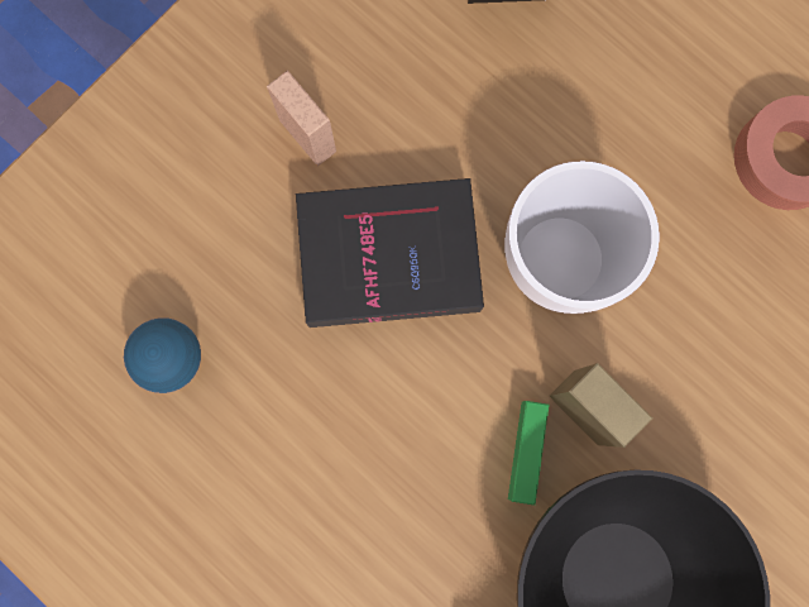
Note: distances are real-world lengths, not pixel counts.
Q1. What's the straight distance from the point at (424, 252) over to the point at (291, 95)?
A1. about 10.7 centimeters

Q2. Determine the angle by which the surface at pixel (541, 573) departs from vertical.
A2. about 41 degrees

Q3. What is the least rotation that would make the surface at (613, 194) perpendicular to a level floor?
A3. about 4 degrees

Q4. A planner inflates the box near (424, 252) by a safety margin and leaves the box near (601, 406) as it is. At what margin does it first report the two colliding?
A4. about 5.9 centimeters

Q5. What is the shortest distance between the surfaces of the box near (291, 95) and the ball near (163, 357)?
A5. about 11.5 centimeters

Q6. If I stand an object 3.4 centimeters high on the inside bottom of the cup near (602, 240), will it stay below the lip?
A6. yes

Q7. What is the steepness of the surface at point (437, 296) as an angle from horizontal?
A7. about 0 degrees

